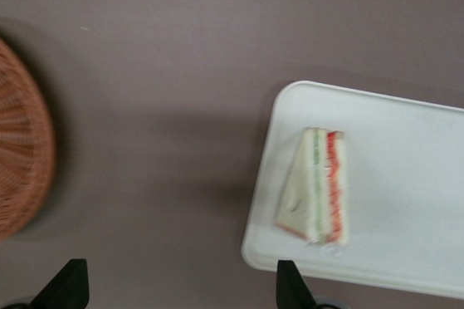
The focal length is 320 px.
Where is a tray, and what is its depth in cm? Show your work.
Location: (408, 148)
Opposite edges: (355, 283), (383, 95)
Size in pixels = sqrt((383 - 355)**2 + (283 - 95)**2) = 190 px
Real size ~ 27.0 cm
Depth = focal length * real size / size in pixels = 320 * 27.0 / 190 = 45.5 cm
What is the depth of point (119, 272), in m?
0.475
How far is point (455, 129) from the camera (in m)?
0.408
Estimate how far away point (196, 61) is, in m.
0.389
